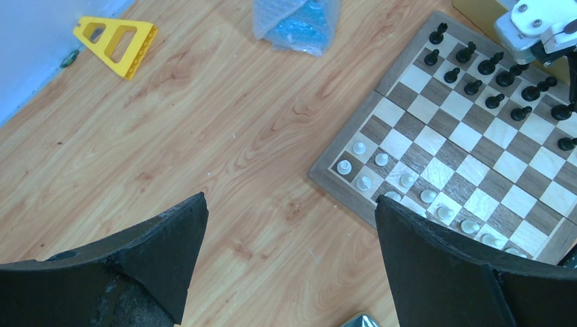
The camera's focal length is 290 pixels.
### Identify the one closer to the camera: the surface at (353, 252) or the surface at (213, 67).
surface at (353, 252)

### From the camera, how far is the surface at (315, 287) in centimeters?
37.9

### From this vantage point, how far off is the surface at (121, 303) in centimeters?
7.3

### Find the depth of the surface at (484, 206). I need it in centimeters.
34.8

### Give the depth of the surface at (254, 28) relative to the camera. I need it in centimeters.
41.8

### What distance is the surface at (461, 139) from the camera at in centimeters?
36.3

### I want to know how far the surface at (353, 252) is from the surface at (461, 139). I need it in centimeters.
19.6

